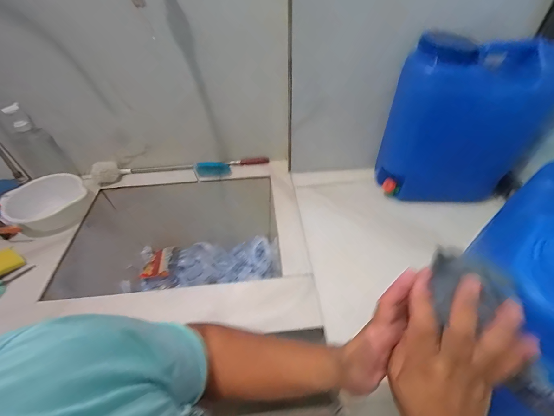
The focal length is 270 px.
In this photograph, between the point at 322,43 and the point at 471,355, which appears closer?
the point at 471,355

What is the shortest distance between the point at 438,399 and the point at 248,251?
3.054ft

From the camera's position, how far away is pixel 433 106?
66.9 cm

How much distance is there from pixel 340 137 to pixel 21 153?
1.069m

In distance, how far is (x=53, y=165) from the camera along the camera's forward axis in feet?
3.192

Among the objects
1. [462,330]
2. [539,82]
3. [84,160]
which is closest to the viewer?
[462,330]

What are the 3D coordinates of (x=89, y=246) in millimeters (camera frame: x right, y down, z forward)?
(-649, 134, 949)

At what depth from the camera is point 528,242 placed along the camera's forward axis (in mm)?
269

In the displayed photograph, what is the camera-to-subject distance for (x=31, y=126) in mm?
842

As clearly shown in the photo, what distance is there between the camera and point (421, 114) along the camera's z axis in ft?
2.279

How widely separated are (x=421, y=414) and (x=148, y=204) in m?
0.941

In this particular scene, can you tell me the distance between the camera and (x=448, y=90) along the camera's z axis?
2.090 feet

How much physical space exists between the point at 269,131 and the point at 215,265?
58.0 centimetres

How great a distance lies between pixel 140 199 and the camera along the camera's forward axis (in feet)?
3.119

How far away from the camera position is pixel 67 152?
94.1cm

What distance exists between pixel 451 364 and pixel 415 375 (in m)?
0.035

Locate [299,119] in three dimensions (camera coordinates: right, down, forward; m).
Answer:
(0.071, -0.273, 0.844)

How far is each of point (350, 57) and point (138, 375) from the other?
2.802ft

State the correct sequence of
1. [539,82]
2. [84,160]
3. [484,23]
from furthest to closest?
[84,160] > [484,23] > [539,82]

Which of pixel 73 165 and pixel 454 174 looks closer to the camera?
pixel 454 174

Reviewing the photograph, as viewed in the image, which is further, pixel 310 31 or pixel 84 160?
pixel 84 160

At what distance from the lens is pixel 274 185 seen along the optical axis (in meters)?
0.957

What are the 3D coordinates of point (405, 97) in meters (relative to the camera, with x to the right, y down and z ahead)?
(0.332, -0.285, 0.707)
